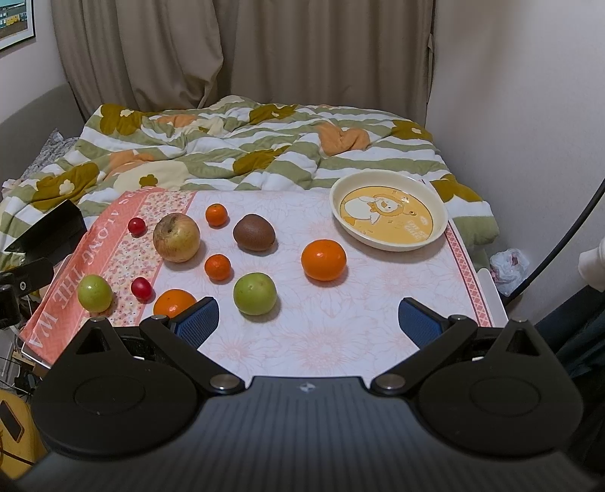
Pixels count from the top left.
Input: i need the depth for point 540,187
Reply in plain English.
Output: Looking through the camera, point 540,187 is about 61.5 centimetres away.
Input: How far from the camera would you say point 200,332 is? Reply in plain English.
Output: In camera coordinates, point 200,332 has a depth of 11.0 centimetres.
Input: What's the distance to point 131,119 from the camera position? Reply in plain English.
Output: The photo places point 131,119 at a depth of 100.0 centimetres.
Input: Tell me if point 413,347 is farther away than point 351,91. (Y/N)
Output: N
